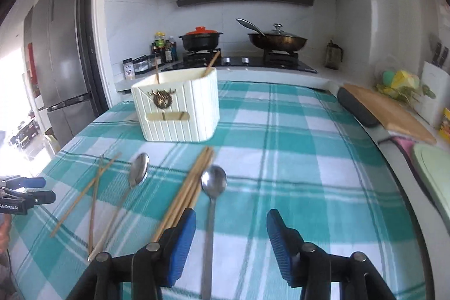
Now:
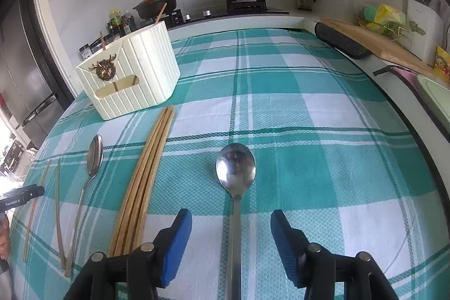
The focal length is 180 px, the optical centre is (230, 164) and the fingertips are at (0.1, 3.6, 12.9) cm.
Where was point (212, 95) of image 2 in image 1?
[246, 145]
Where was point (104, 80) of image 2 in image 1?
[158, 108]
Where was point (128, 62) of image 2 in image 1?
[184, 100]
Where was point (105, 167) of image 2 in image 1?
[147, 182]
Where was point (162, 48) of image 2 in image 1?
[213, 95]
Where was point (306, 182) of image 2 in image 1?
[309, 224]
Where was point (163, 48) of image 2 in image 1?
[213, 95]
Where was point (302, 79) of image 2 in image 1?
[319, 143]
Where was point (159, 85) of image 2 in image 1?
[204, 126]
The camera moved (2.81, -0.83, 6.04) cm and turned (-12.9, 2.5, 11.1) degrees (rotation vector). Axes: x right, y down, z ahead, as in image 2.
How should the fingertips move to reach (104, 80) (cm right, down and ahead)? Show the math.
Match in image 1: (158, 108)
Lens distortion: too large to triangulate
Depth by eye ≈ 20.5 cm
Right of the camera ≈ -19.6 cm
Down from the camera ≈ -13.0 cm
Offset = (right, down, depth) - fingertips = (-19.6, -13.0, 20.5) - (0.1, 3.6, 12.9) = (-19.7, -16.6, 7.6) cm
If I closed now, would that point be between the fingertips? no
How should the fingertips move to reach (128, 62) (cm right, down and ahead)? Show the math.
Match in image 1: (184, 100)
Lens distortion: too large to triangulate
Depth by eye ≈ 19.1 cm
Right of the camera ≈ -14.3 cm
Down from the camera ≈ -14.4 cm
Offset = (right, down, depth) - fingertips = (-14.3, -14.4, 19.1) - (0.1, 3.6, 12.9) = (-14.4, -18.0, 6.2) cm
If I closed now, would that point be between the fingertips? no
